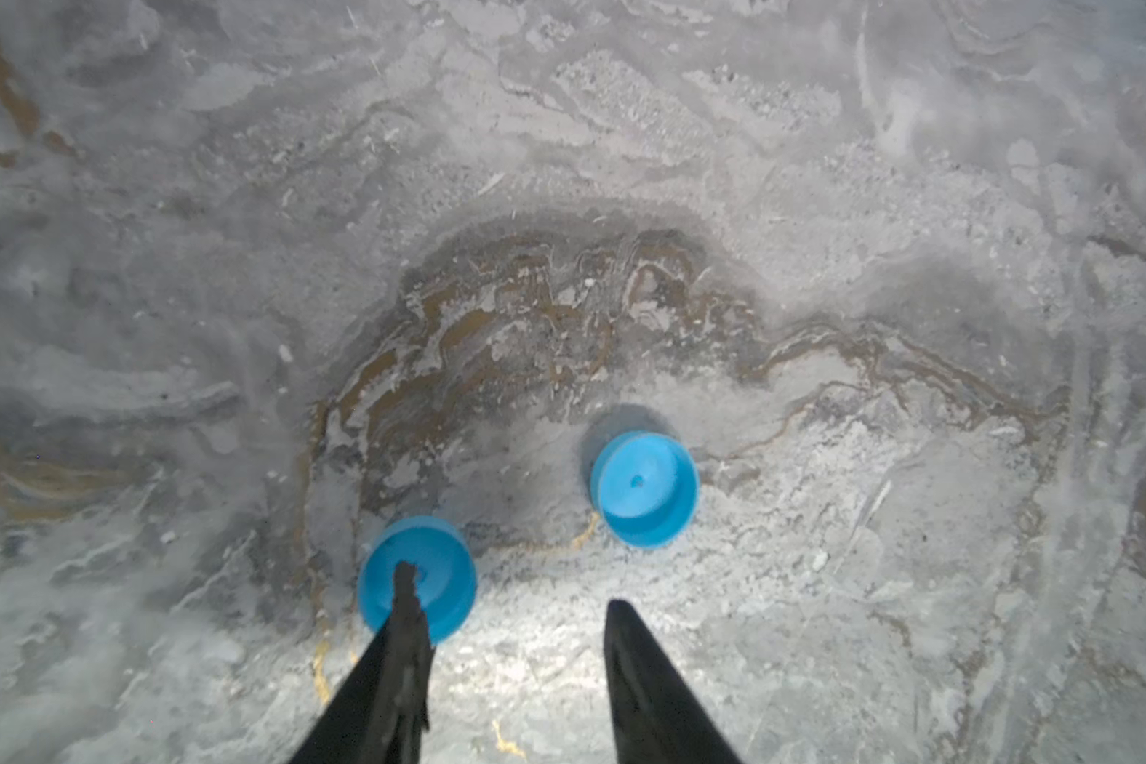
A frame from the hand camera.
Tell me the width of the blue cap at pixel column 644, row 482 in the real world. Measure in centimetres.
2.6 centimetres
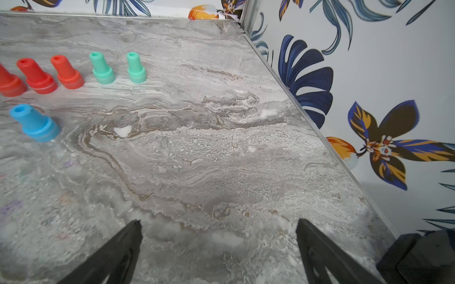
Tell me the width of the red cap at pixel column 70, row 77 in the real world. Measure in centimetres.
2.5 centimetres
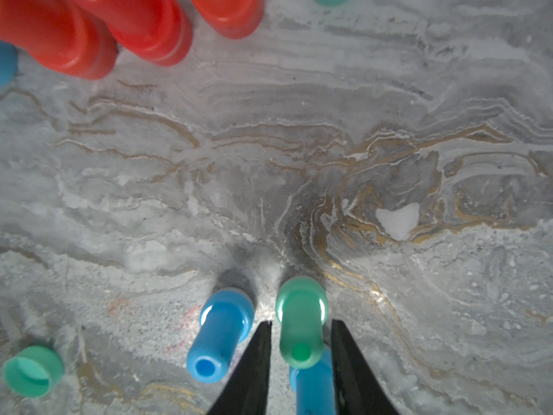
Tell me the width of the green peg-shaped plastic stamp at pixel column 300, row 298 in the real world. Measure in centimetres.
1.9 centimetres
